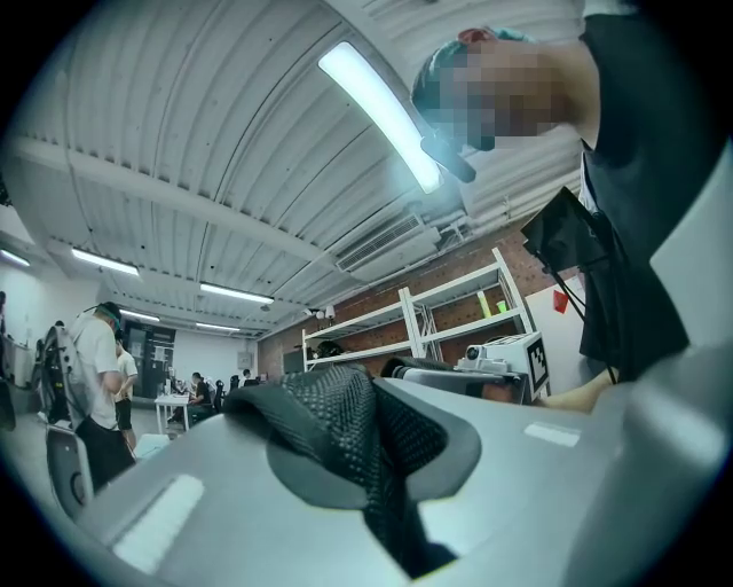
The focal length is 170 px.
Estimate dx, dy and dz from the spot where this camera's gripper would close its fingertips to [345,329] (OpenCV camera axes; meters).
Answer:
(-0.312, 0.488, 2.450)

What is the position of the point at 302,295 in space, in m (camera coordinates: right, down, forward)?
(-1.390, 0.037, 3.730)

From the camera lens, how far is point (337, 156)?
1268 millimetres

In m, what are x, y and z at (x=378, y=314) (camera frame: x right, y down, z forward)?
(0.151, 0.248, 2.011)

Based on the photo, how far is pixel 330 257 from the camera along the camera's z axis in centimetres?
251.0

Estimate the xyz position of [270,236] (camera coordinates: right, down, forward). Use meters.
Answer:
(-1.085, -0.652, 1.799)

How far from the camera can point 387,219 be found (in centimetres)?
205.9

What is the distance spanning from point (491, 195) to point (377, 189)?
60.10 inches

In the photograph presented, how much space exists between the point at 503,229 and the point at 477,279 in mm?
1070

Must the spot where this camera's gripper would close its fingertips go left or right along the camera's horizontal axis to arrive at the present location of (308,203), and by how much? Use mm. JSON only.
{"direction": "left", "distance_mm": 611}

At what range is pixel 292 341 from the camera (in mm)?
4151

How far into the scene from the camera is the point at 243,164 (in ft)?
3.653

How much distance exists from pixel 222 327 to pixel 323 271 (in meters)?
3.374

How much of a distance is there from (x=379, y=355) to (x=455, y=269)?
5.419 feet

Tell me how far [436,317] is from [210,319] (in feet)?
17.947

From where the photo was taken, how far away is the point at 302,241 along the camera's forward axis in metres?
2.155

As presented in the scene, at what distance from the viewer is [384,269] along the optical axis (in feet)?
8.301

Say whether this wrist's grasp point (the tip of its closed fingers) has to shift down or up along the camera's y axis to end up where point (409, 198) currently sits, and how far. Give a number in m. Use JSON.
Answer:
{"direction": "up", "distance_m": 1.017}

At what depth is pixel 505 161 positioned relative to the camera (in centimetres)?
131.5

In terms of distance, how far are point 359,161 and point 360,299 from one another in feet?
7.208

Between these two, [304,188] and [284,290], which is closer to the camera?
[304,188]

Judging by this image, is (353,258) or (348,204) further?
(353,258)

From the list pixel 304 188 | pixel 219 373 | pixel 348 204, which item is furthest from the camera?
pixel 219 373

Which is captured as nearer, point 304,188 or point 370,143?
point 370,143

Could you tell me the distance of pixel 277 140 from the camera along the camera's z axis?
102.4 cm

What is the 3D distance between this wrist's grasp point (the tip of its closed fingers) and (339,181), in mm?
1824

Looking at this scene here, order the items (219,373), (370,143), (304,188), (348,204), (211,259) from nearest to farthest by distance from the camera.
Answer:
(370,143) < (304,188) < (348,204) < (211,259) < (219,373)
